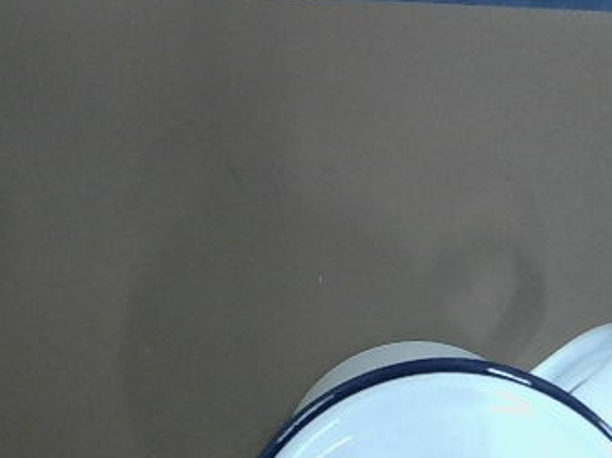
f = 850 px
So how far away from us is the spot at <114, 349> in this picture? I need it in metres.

0.31 metres

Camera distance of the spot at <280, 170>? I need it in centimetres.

31 centimetres

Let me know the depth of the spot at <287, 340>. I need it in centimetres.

31 centimetres

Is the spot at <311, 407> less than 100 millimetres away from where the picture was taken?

no

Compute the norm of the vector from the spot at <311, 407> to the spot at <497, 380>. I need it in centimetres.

4 centimetres

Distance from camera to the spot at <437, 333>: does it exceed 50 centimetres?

no

